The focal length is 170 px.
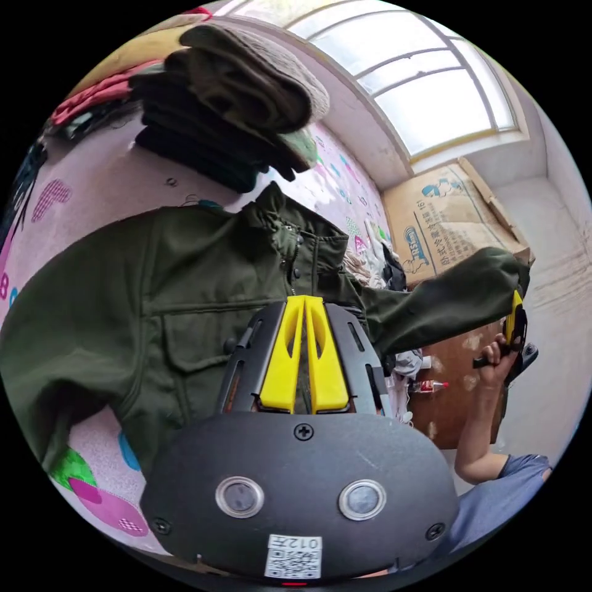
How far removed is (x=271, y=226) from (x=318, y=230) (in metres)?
0.18

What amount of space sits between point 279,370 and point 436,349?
1.36 metres

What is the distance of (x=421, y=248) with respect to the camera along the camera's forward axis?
1.12 meters

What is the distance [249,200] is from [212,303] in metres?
0.28

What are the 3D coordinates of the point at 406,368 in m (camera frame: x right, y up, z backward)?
(0.564, -0.350, -0.771)

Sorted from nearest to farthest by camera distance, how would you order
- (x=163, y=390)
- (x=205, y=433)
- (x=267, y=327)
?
(x=205, y=433) < (x=267, y=327) < (x=163, y=390)

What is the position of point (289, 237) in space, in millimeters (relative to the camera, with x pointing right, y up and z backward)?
(-21, 144, -373)

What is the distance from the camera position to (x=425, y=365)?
941mm

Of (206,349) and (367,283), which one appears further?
(367,283)

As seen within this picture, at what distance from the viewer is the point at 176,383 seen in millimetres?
185

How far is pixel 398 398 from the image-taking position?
825mm

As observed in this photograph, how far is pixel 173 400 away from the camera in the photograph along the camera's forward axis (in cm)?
17.5

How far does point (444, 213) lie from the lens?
1012 millimetres

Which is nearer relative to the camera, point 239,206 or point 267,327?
point 267,327

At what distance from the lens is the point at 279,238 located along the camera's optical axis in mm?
352

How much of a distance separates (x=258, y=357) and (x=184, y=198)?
347 mm

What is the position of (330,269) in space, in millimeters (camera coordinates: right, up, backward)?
(79, 78, -418)

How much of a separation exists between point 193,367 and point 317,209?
1.983 feet

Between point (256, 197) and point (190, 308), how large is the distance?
0.32m

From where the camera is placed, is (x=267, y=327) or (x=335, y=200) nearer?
(x=267, y=327)

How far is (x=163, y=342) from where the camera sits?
17.8 centimetres

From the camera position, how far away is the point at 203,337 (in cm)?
20.7

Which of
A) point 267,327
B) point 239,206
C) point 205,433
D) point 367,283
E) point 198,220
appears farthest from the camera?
point 367,283
